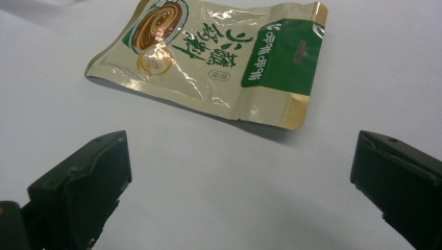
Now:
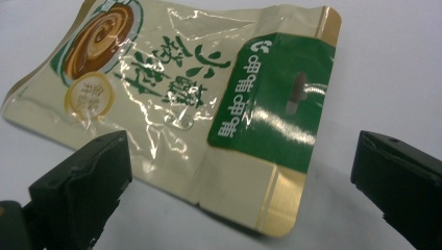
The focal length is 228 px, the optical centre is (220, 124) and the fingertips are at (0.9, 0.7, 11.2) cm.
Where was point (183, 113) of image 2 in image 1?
[222, 70]
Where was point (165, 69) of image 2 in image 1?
[206, 44]
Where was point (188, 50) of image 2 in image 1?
[220, 33]
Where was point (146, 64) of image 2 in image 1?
[193, 40]
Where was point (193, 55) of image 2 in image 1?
[224, 35]
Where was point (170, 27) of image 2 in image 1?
[208, 17]
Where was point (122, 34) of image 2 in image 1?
[175, 21]
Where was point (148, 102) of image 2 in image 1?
[197, 64]
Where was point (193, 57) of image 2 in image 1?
[225, 37]
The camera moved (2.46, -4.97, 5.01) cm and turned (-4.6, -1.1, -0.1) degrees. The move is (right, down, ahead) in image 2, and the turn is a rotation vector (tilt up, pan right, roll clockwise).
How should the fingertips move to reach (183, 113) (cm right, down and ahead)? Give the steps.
Same point in image 1: (222, 70)
Lens distortion: small
With the camera's turn undone = (222, 70) rotated by (4.6, 1.1, 0.1) degrees = (227, 50)
Parallax in y = 50 - 113 = -63 px
Pixels from centre = 50 - 124 = -74 px
Depth = (focal length * move down - pixels from centre * move ahead) / parallax = (228 * (-4.97) - (-74) * 5.01) / (-63) = (-1133.16 - (-370.74)) / (-63) = -762.42 / (-63) = 12.1 cm
Right of the camera = (x - centre x) * depth / focal length = (183 - 220) * 12.1 / 228 = -2.0 cm
Down from the camera = (y - centre y) * depth / focal length = (113 - 124) * 12.1 / 228 = -0.6 cm
From the fingertips = (right, down, depth) - fingertips = (-2.0, -0.6, 12.1) - (0.9, 0.7, 11.2) = (-2.9, -1.3, 0.9) cm
Would the fingertips close on that exact spot? maybe
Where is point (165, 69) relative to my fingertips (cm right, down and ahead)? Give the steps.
Same point in image 1: (206, 44)
Lens distortion: small
With the camera's turn undone = (206, 44) rotated by (4.6, 1.1, 0.1) degrees = (210, 23)
Parallax in y = 23 - 69 = -46 px
Pixels from centre = 23 - 124 = -101 px
Depth = (focal length * move down - pixels from centre * move ahead) / parallax = (228 * (-4.97) - (-101) * 5.01) / (-46) = (-1133.16 - (-506.01)) / (-46) = -627.15 / (-46) = 13.6 cm
Right of the camera = (x - centre x) * depth / focal length = (165 - 220) * 13.6 / 228 = -3.3 cm
Down from the camera = (y - centre y) * depth / focal length = (69 - 124) * 13.6 / 228 = -3.3 cm
From the fingertips = (right, down, depth) - fingertips = (-3.3, -3.3, 13.6) - (0.9, 0.7, 11.2) = (-4.2, -4.0, 2.4) cm
Would the fingertips close on that exact spot? no
